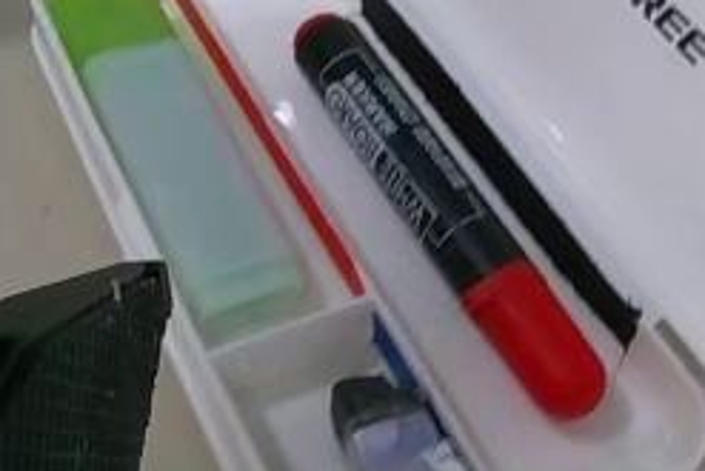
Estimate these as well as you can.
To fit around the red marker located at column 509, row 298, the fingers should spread 17 mm.
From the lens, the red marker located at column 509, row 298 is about 245 mm away.
